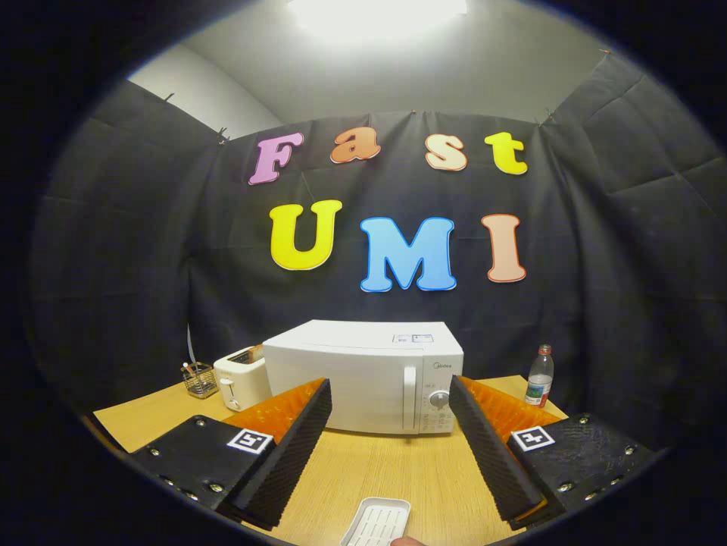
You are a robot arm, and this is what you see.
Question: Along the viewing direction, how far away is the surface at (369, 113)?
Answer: 1033 millimetres

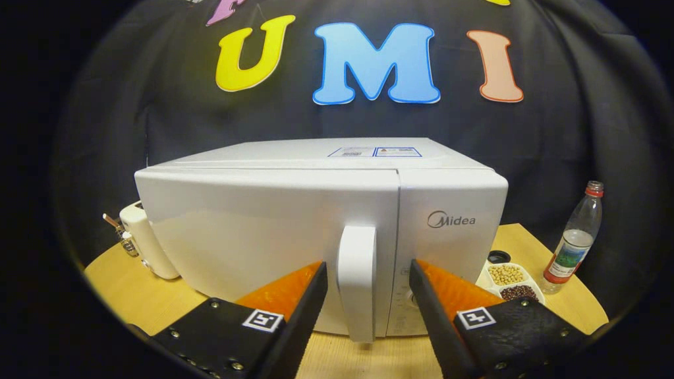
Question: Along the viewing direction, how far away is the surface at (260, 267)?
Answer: 156 millimetres

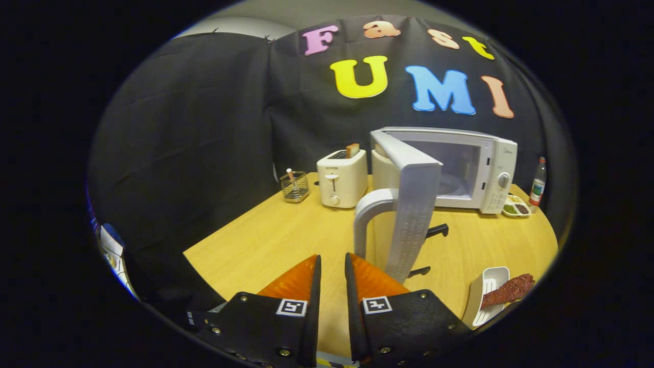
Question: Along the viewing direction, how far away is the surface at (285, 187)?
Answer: 590 millimetres

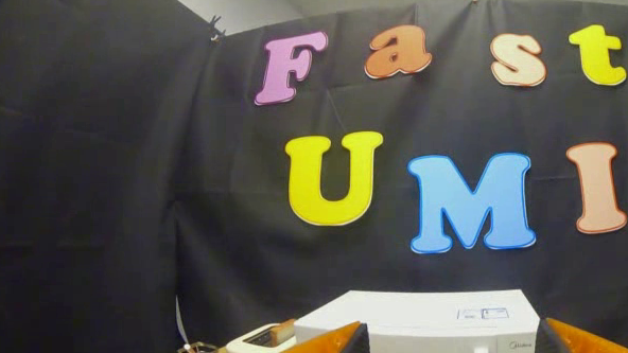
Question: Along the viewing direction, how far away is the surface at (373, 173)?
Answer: 989 millimetres

